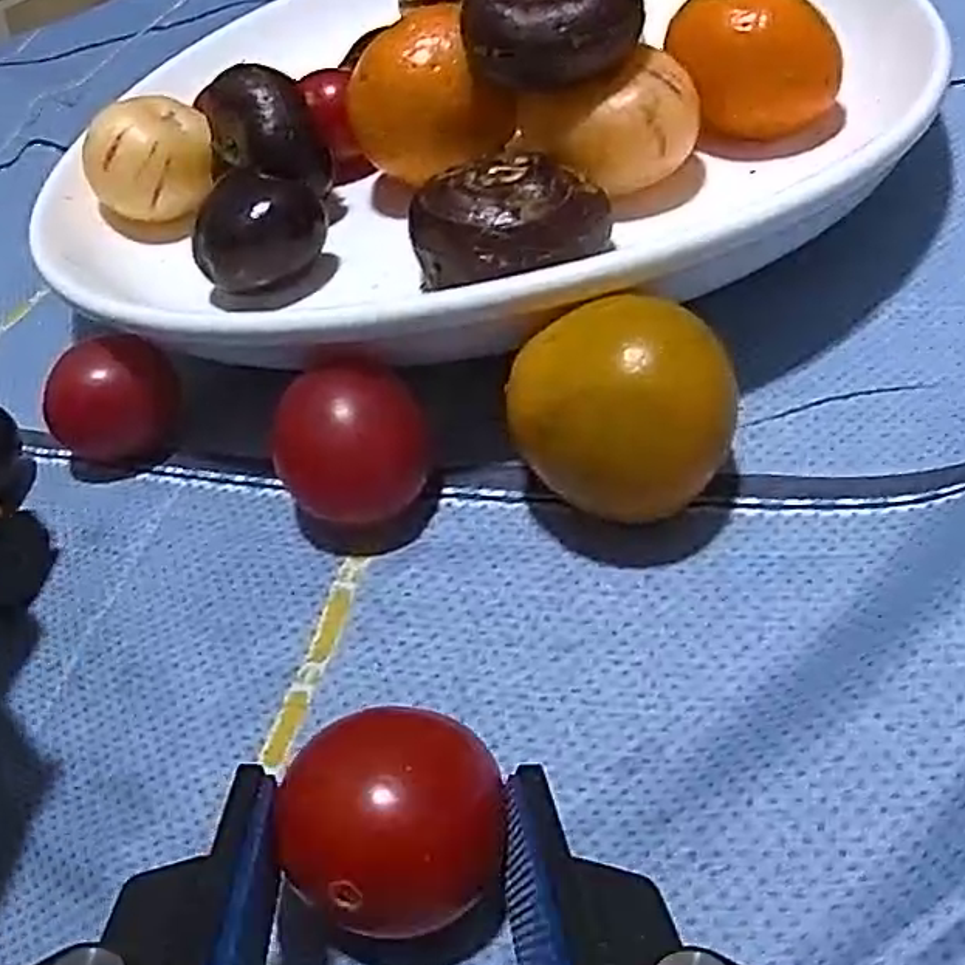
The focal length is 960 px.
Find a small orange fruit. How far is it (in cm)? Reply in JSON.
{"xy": [761, 53], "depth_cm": 18.8}
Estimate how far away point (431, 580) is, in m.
0.165
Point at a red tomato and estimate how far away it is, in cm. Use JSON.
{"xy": [391, 809], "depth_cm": 10.8}
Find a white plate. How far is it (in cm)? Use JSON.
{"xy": [383, 312], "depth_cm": 15.6}
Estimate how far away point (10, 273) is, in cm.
31.0
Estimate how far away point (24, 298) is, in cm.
29.2
